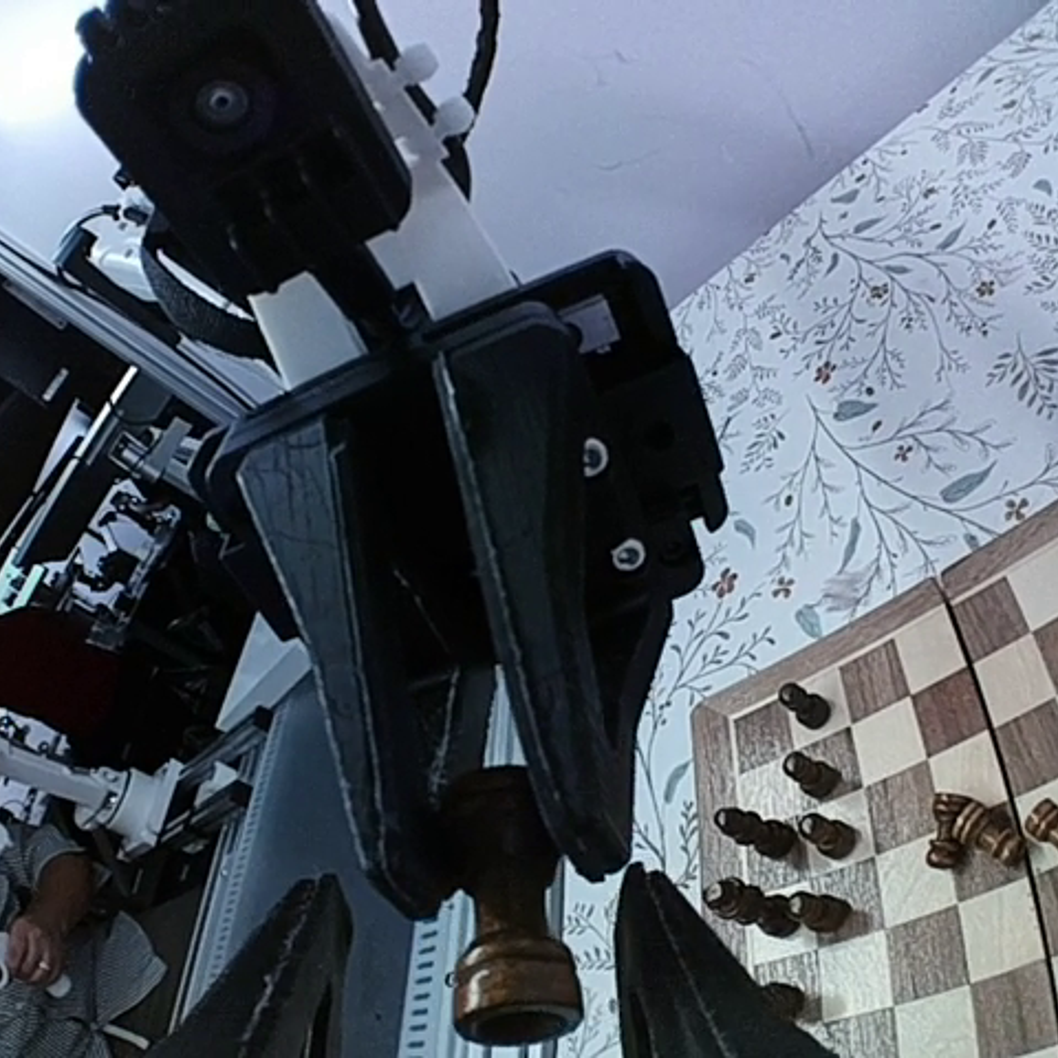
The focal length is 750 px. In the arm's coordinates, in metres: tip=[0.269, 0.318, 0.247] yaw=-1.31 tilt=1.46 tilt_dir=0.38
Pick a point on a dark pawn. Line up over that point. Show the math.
Dark pawn: at (807, 706)
Where the gripper would land: (951, 1029)
Offset right in the image ≈ -0.004 m
Offset up in the image ≈ 0.150 m
Image right, in the arm's axes = (cos(yaw), sin(yaw)) = (cos(-1.31), sin(-1.31)) = (0.258, -0.966)
Image up, in the arm's axes = (-sin(yaw), cos(yaw)) = (0.966, 0.258)
Move = offset right × image right + offset up × image up = -0.004 × (0.258, -0.966) + 0.150 × (0.966, 0.258) = (0.144, 0.043) m
New position = tip + move = (0.269, 0.318) + (0.144, 0.043) = (0.413, 0.361) m
Length of the move = √(0.144² + 0.043²) = 0.150 m
Lined up already (within 0.02 m)? 0.150 ≥ 0.02, so no
